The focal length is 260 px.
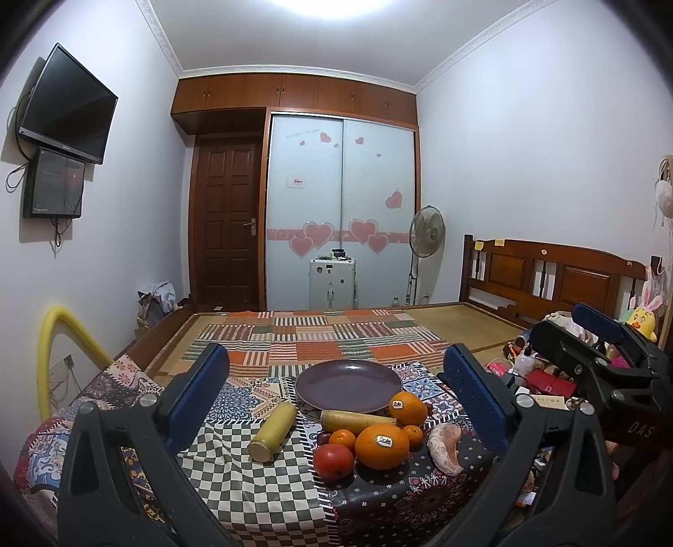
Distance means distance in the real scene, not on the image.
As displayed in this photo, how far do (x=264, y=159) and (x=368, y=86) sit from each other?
1.36 metres

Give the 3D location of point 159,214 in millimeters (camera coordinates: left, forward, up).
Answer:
(1688, 1994, 535)

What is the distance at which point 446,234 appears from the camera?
2.12 m

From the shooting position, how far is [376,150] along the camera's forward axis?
2354 mm

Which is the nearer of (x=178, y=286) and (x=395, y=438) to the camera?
(x=395, y=438)

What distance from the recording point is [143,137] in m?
1.43

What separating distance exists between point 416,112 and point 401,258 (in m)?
1.64

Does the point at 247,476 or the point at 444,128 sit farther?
the point at 444,128

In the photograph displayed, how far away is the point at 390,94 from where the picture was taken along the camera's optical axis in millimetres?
2274

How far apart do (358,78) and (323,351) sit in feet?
8.56

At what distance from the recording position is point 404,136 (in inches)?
94.07

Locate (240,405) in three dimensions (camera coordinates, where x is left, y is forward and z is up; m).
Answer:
(0.172, 0.393, -0.239)

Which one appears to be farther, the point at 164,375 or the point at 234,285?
the point at 234,285

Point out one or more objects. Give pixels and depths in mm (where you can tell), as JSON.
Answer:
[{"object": "patchwork-cloth-covered counter", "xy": [261, 497]}, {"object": "round dark purple plate", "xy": [348, 385], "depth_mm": 461}]

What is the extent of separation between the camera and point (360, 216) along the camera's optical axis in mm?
2415

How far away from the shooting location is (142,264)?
169.5 cm

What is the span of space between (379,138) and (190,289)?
269.5cm

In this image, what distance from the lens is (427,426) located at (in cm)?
34.1
